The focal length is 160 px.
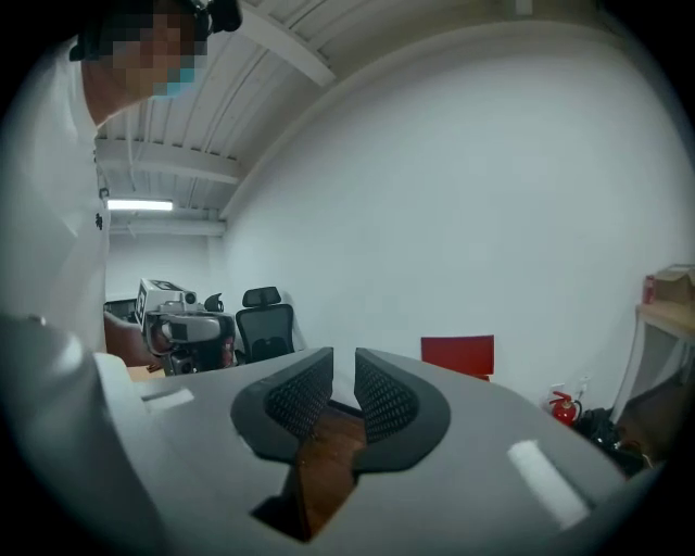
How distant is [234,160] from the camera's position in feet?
4.797

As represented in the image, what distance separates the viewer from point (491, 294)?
48.5 cm

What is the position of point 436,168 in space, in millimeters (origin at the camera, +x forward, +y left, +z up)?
(562, -362, 445)

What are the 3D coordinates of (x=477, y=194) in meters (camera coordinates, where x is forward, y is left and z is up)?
(0.485, -0.482, 0.305)

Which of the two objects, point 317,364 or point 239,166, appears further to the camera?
point 239,166

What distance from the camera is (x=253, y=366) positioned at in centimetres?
6.7

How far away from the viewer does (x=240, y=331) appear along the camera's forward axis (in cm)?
110.6

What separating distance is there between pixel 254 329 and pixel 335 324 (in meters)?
0.686

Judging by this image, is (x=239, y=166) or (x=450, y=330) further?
(x=239, y=166)

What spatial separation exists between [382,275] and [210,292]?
317.4 centimetres

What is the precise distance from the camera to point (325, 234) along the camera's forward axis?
951 millimetres

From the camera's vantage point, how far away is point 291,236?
1.150 m

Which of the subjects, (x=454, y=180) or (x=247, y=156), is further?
(x=247, y=156)

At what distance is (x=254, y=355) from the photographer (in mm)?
1101

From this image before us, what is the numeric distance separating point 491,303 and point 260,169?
2093 mm

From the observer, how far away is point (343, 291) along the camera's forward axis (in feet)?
2.975

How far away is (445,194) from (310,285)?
2.975 feet

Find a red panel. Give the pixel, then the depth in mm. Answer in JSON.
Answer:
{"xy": [457, 356], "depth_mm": 576}
